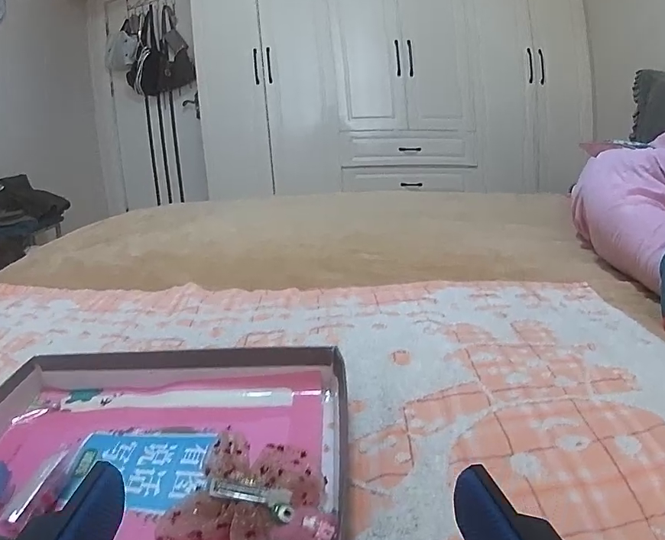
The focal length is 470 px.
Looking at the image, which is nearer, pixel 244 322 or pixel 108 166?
pixel 244 322

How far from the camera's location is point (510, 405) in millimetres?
353

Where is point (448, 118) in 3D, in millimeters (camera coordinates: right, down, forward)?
(672, -891, 2570)

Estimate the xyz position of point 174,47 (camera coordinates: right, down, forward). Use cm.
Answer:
(-104.0, -159.3, 289.0)

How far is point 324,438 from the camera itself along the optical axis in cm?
32.7

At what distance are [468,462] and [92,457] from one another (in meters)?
0.274

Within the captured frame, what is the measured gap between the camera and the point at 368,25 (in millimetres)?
2443

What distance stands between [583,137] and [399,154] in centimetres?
117.7

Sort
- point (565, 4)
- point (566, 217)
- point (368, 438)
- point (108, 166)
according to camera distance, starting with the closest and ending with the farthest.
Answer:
1. point (368, 438)
2. point (566, 217)
3. point (565, 4)
4. point (108, 166)

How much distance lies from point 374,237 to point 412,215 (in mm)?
291

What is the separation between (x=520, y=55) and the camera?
2432mm

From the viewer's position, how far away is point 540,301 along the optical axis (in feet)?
1.933

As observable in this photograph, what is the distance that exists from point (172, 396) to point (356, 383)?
6.34 inches

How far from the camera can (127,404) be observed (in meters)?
0.371

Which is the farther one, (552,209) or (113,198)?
(113,198)

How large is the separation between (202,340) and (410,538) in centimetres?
33.4

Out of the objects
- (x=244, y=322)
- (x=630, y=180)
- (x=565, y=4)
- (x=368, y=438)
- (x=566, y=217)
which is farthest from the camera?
(x=565, y=4)

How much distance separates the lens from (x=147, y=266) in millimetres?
826

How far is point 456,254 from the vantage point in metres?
0.829

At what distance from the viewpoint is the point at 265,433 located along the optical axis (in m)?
0.334

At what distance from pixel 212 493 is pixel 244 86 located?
2662 mm

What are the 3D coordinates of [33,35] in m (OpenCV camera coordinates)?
(-1.808, -1.594, 2.269)

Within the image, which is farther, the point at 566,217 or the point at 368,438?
the point at 566,217
